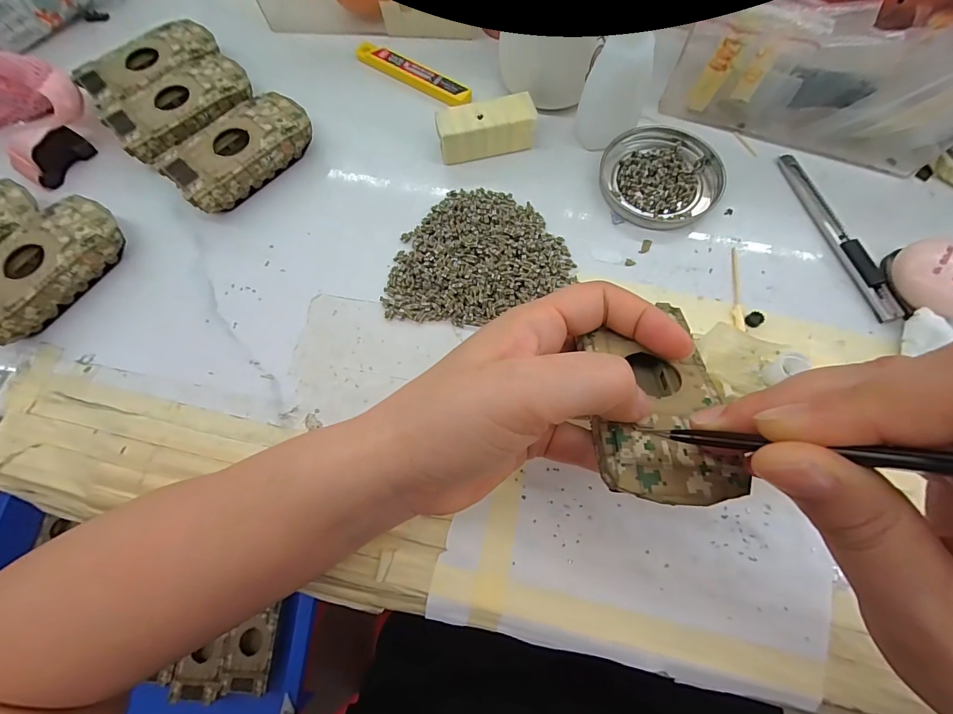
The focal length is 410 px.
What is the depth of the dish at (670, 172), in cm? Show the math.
Endpoints: (599, 177), (726, 177)
True size ≈ 8.6 cm
Size in pixels = 726 - 599 = 127 px
Depth = focal length · true size / size in pixels = 410 · 8.6 / 127 = 27.8 cm
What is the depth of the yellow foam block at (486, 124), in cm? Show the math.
Endpoints: (438, 138), (537, 118)
True size ≈ 6.9 cm
Size in pixels = √((537 - 438)² + (138 - 118)²) = 101 px
Depth = focal length · true size / size in pixels = 410 · 6.9 / 101 = 28.0 cm
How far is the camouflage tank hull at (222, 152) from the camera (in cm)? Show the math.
Endpoints: (181, 192), (305, 111)
True size ≈ 10.2 cm
Size in pixels = √((305 - 181)² + (192 - 111)²) = 148 px
Depth = focal length · true size / size in pixels = 410 · 10.2 / 148 = 28.3 cm
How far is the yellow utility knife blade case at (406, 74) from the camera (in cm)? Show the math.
Endpoints: (357, 46), (470, 102)
True size ≈ 9.5 cm
Size in pixels = √((470 - 357)² + (102 - 46)²) = 126 px
Depth = focal length · true size / size in pixels = 410 · 9.5 / 126 = 30.9 cm
